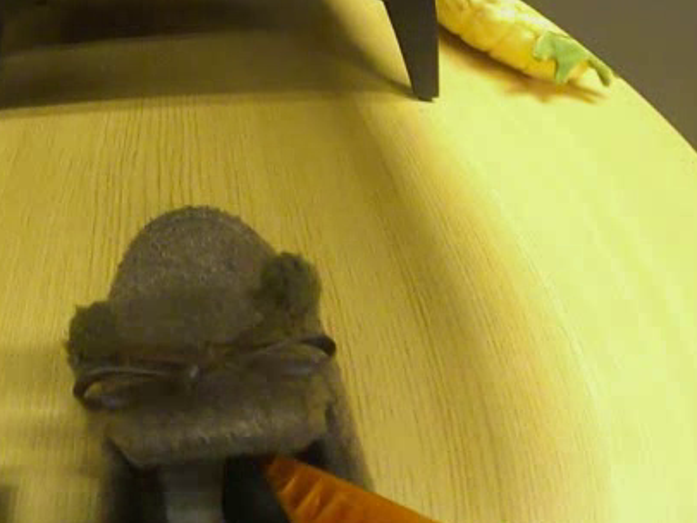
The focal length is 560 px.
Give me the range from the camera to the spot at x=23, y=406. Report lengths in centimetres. Roughly 18.9cm.
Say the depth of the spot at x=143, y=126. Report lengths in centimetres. About 33.8cm.
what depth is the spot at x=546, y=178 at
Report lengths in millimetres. 346mm.
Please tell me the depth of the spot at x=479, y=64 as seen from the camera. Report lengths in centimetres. Looks like 46.0cm.
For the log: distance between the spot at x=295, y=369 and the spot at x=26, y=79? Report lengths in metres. Around 0.381m, point to point.
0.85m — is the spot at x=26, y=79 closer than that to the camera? yes
